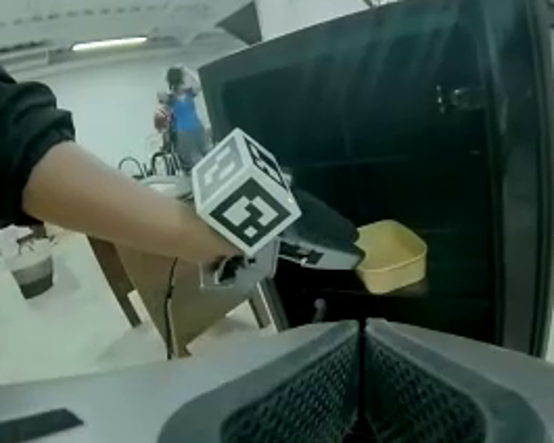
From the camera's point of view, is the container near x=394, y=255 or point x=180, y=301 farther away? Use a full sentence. Comparing point x=180, y=301 with the container near x=394, y=255, the object at greater depth is point x=180, y=301.
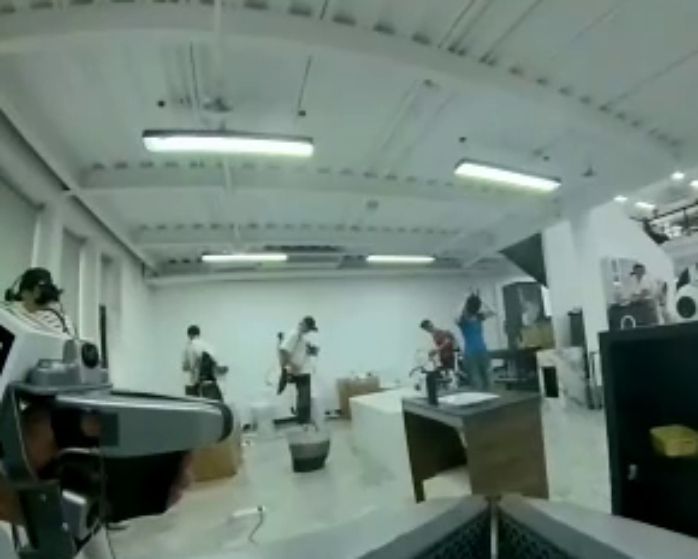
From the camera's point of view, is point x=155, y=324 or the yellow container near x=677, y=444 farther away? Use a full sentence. Comparing the yellow container near x=677, y=444 with point x=155, y=324, the object at greater depth is point x=155, y=324.
